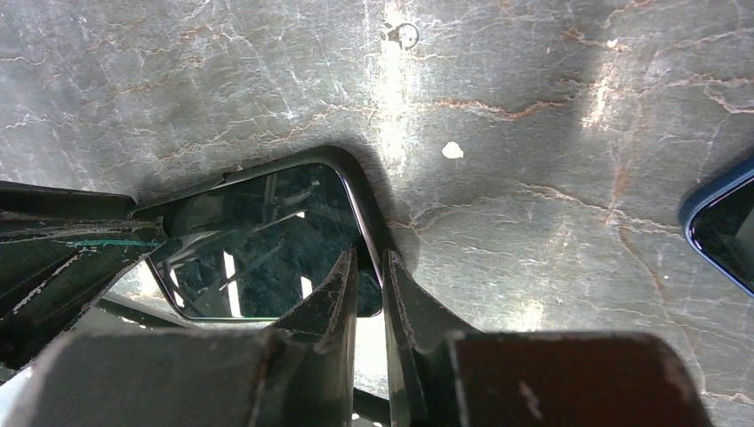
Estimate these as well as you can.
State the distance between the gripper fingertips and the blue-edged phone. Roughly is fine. The fingertips are 4 in from the blue-edged phone.
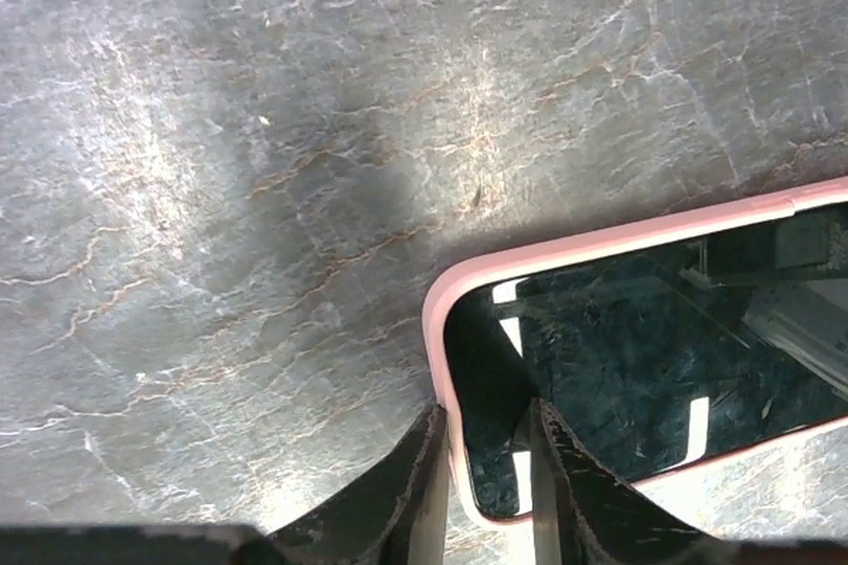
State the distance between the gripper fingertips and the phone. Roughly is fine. The fingertips are 2 in from the phone.
